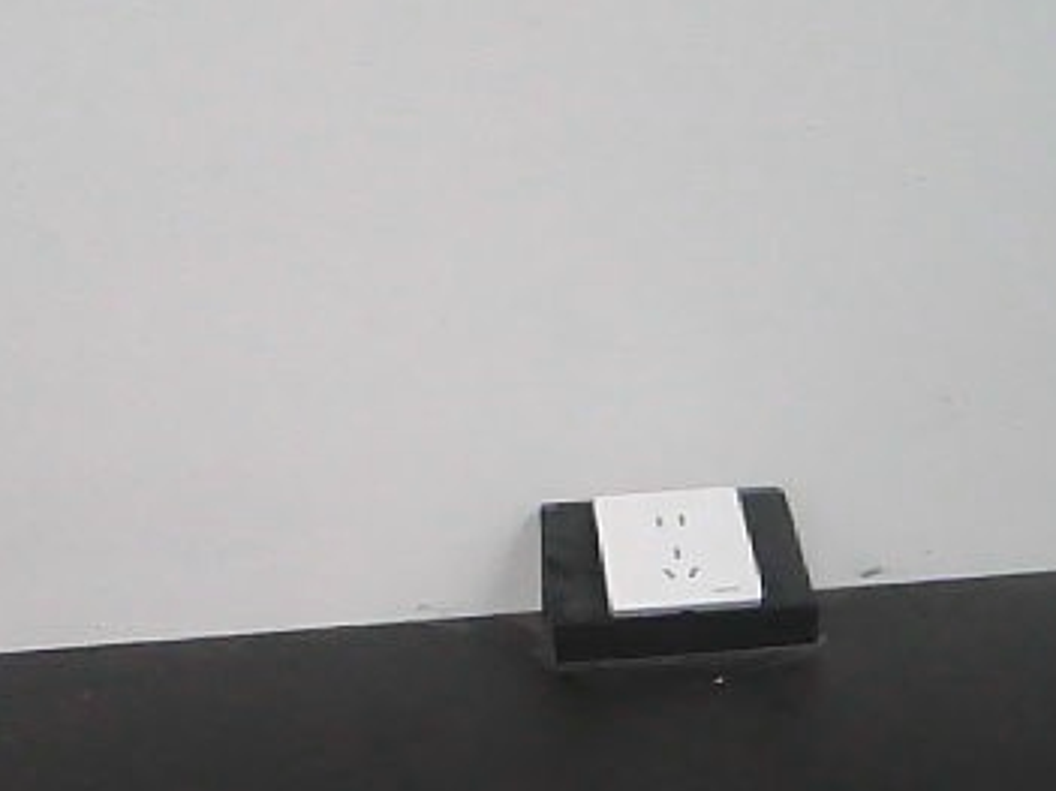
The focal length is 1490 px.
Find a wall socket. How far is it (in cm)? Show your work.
Pixel: (675, 548)
Endpoints: (603, 557), (750, 545)
Apparent span = sqrt((750 - 603)**2 + (557 - 545)**2) = 147 px
Physical span ~ 8.3 cm
Depth = focal length * physical span / apparent span = 1490 * 8.3 / 147 = 84.1 cm
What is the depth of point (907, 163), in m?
0.83
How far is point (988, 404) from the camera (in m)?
0.88
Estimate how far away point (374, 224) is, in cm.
81.8
